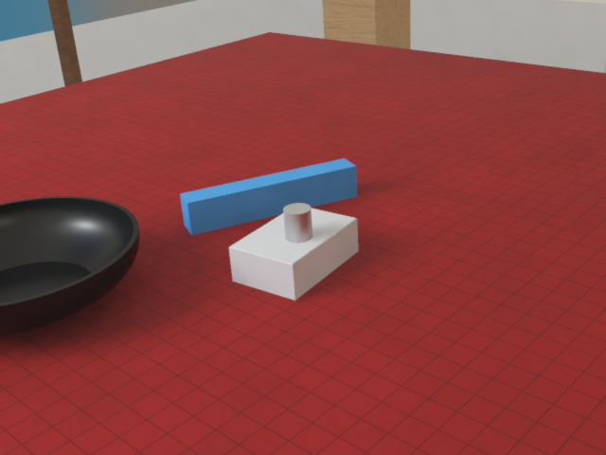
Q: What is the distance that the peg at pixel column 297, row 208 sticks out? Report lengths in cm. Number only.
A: 1.9
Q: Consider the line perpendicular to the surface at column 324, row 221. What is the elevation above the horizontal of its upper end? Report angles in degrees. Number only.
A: 90
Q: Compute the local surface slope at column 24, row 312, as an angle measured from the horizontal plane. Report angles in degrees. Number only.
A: 80
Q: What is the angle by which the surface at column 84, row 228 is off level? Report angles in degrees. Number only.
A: 47
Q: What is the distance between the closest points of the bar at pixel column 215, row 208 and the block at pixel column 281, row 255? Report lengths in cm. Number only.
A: 4.1
